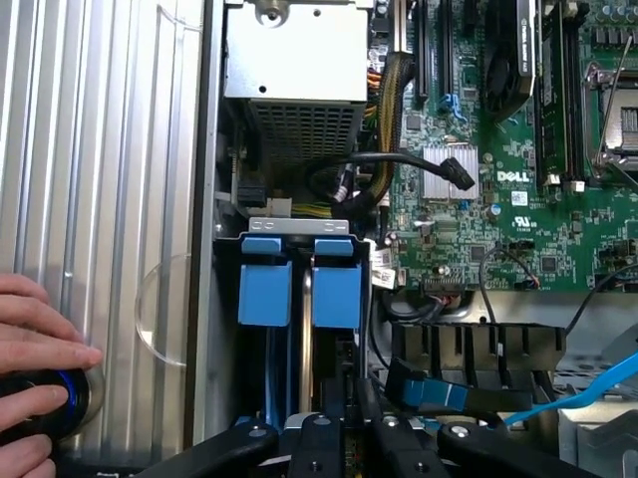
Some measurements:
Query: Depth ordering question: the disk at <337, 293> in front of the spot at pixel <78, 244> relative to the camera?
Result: yes
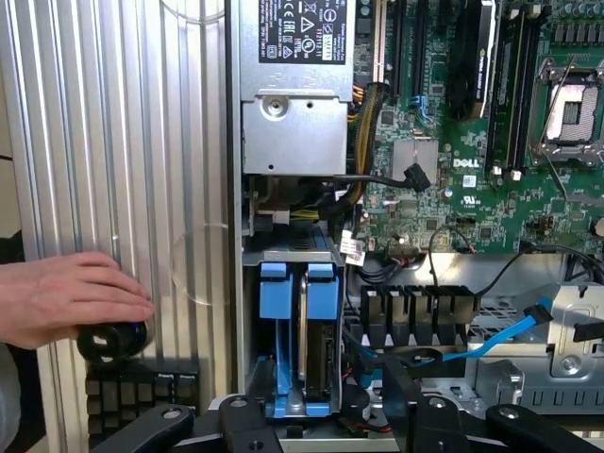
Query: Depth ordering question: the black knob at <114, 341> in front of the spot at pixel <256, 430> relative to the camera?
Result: no
